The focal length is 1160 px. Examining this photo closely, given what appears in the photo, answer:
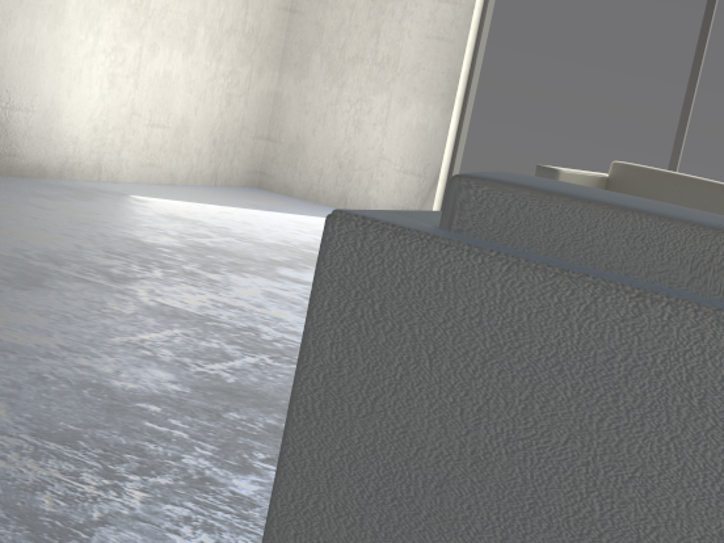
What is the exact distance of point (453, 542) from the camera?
1042 mm

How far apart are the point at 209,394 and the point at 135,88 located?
3797 millimetres

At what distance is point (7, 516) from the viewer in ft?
5.72

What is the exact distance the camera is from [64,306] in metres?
3.13

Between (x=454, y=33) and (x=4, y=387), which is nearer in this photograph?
(x=4, y=387)

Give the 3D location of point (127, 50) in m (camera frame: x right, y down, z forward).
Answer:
(-1.17, -1.11, 5.95)

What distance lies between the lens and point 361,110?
272 inches

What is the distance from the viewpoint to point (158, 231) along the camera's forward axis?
4.73 metres

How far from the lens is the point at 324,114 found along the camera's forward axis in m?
7.02

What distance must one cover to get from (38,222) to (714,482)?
376 centimetres

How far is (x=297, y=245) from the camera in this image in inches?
201

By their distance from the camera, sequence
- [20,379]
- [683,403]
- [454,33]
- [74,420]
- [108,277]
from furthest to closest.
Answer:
[454,33], [108,277], [20,379], [74,420], [683,403]

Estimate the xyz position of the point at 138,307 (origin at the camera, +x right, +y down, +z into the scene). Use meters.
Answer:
(-0.62, 0.10, 3.29)

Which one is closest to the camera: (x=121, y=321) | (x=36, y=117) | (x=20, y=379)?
(x=20, y=379)

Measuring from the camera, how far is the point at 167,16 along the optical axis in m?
6.15

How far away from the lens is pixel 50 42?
549 centimetres

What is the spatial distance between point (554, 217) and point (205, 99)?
5.72m

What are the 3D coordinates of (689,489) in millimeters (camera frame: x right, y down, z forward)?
(269, 180, 940)

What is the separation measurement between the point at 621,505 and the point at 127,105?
17.6 ft

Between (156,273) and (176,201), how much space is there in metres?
2.02

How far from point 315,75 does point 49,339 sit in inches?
177

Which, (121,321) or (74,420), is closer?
(74,420)

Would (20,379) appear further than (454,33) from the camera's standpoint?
No
